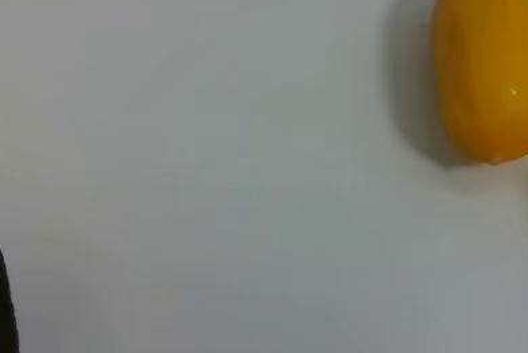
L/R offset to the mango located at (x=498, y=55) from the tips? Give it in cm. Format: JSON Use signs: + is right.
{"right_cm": 5.1}

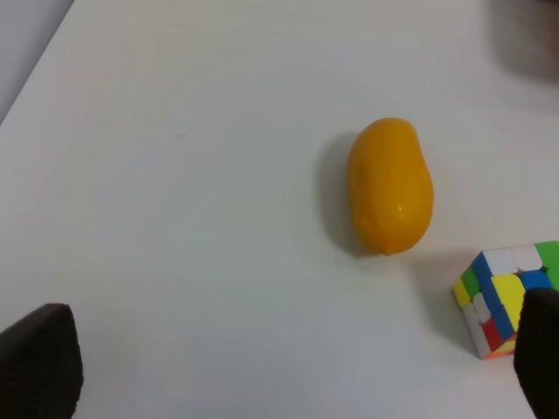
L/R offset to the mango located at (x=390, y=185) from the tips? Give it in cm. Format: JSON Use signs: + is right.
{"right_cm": 5.1}

